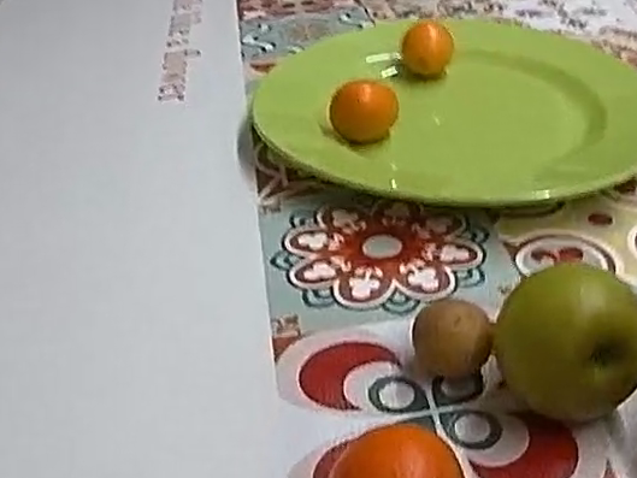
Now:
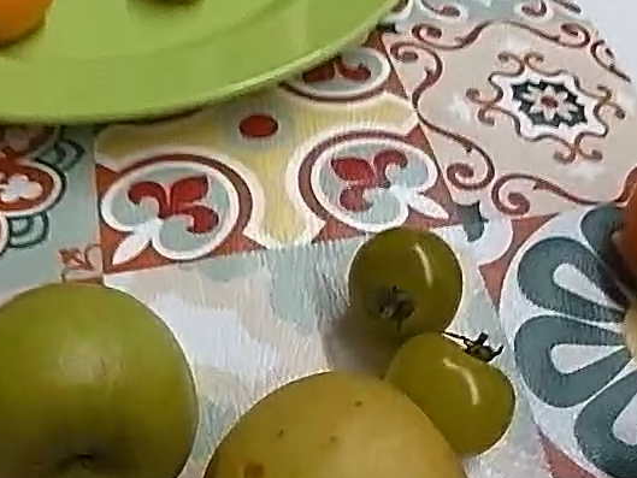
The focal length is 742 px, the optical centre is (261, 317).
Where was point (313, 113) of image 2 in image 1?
[630, 212]
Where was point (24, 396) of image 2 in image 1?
[574, 308]
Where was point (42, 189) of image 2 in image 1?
[469, 254]
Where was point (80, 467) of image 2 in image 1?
[593, 364]
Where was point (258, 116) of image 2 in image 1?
[597, 213]
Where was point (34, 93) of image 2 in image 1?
[458, 188]
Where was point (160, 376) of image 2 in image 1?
out of view
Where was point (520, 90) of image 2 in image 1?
out of view
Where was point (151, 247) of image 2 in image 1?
hidden
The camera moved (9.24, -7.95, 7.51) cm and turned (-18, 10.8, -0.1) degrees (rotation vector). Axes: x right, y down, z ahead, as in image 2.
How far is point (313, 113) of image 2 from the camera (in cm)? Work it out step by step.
Same point in image 1: (630, 212)
Lens distortion: too large to triangulate
Estimated depth ≈ 22.1 cm
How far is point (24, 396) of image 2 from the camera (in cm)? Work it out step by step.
Same point in image 1: (574, 308)
Lens distortion: too large to triangulate
Estimated depth ≈ 12.5 cm
